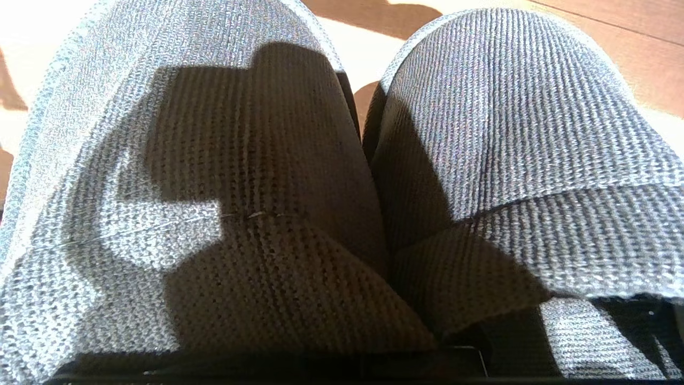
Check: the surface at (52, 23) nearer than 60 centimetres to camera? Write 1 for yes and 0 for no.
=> 1
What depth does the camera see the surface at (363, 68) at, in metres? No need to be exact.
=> About 0.38 metres
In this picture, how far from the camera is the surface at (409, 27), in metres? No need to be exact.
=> About 0.36 metres
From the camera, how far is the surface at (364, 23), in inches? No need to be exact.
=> About 14 inches
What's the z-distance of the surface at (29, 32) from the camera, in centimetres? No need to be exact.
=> About 37 centimetres
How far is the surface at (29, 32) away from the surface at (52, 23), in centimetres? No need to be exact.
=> About 3 centimetres
